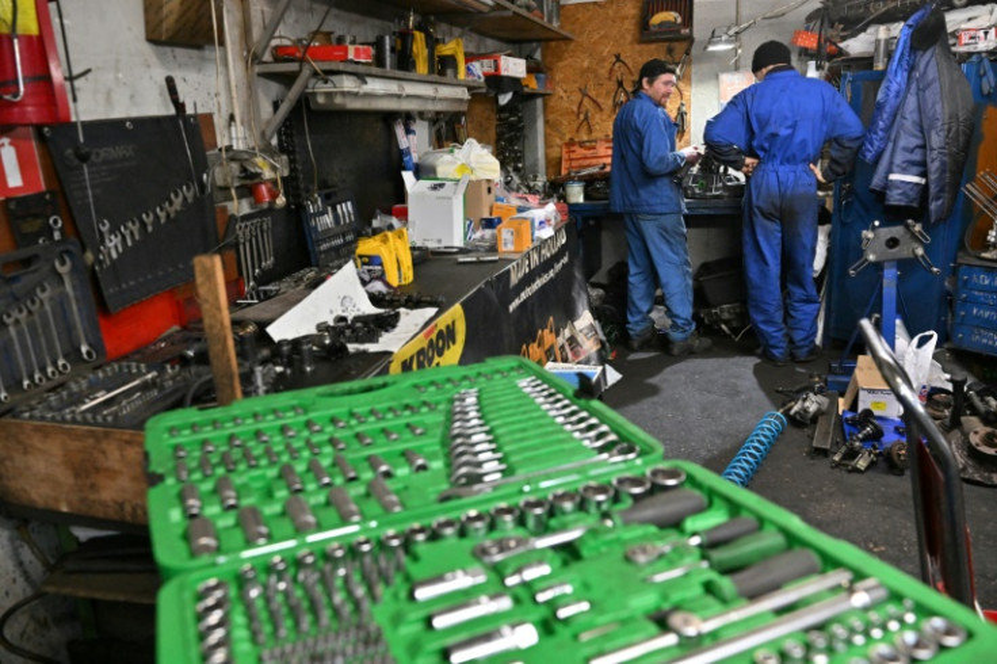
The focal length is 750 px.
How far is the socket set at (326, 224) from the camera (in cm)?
309.8
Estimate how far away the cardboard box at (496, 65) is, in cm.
447.7
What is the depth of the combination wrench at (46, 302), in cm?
174.8
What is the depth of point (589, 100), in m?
5.885
